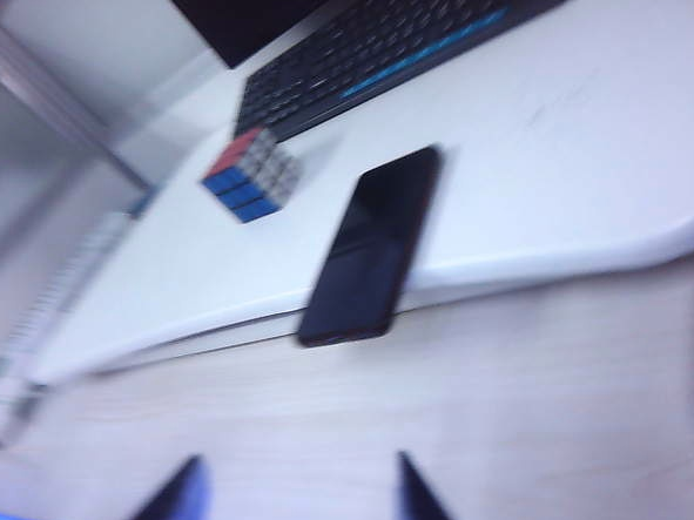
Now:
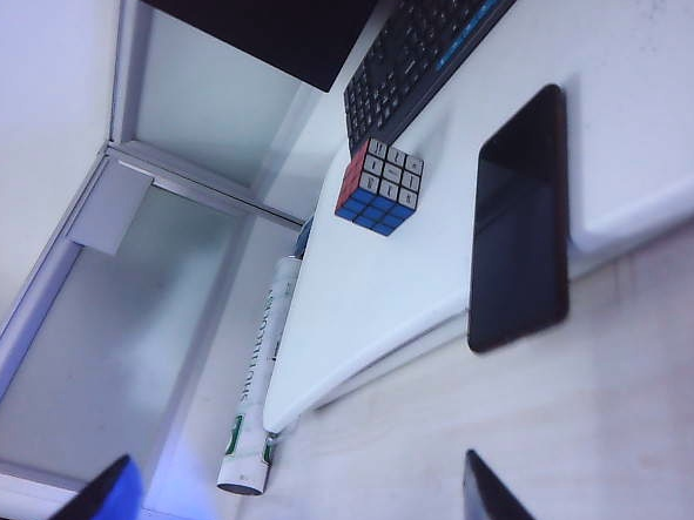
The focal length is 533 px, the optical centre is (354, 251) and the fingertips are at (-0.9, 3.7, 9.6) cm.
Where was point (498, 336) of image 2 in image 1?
[324, 336]
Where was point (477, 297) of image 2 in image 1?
[315, 298]
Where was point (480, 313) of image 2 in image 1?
[314, 313]
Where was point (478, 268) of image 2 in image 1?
[322, 282]
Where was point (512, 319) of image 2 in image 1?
[338, 327]
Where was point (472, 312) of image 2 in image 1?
[307, 312]
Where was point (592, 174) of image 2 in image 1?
[445, 226]
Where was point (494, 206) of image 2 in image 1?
[354, 237]
